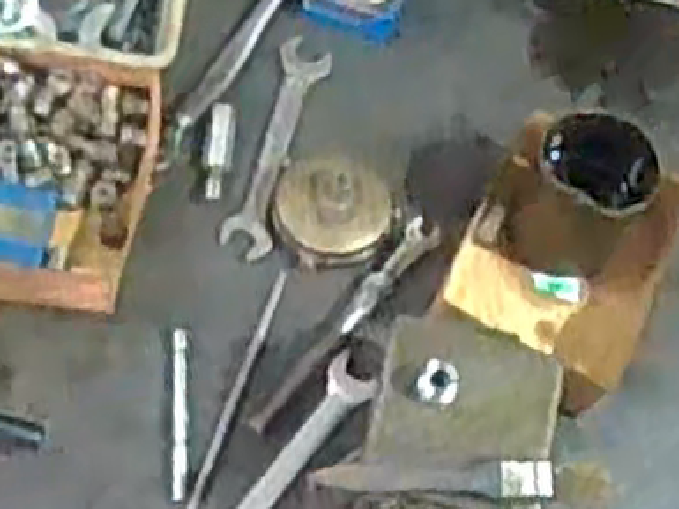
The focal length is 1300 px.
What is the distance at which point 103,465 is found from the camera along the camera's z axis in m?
0.803

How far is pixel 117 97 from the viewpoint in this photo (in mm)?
867

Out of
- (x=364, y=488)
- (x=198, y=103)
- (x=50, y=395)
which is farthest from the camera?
(x=198, y=103)

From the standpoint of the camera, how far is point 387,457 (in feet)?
2.289

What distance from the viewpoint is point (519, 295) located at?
87.2 cm

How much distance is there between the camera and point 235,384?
0.820 m

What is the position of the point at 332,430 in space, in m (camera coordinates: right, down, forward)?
(-0.004, 0.110, 0.812)

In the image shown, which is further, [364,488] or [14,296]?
[14,296]

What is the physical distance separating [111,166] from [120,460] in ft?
0.641

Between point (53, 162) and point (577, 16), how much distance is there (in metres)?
0.412

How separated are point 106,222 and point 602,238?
0.331m

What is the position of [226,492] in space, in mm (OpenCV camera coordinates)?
(-68, 144, 786)

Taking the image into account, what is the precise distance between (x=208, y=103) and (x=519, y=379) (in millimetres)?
311

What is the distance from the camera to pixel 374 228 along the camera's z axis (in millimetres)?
865

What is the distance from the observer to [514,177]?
0.894 m

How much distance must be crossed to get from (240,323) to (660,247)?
283 millimetres

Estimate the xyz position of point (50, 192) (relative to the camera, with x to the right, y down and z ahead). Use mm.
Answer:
(-191, -41, 850)

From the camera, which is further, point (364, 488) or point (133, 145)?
point (133, 145)

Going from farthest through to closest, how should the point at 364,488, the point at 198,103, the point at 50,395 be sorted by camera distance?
the point at 198,103 > the point at 50,395 > the point at 364,488

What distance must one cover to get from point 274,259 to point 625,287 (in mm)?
234

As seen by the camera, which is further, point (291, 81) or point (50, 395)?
point (291, 81)

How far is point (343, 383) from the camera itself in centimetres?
82.5

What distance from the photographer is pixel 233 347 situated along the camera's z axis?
832 millimetres
